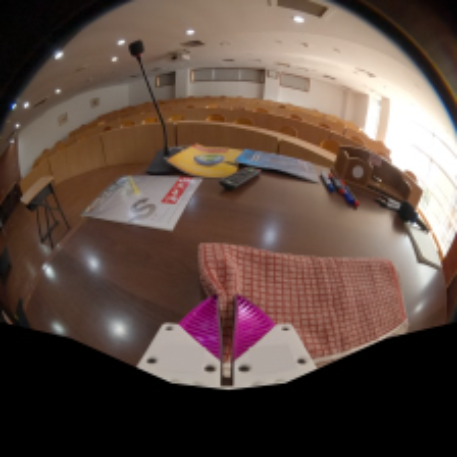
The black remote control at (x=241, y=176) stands 24 mm high.
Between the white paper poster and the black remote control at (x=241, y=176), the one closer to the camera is the white paper poster.
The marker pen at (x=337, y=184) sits 486 mm from the camera.
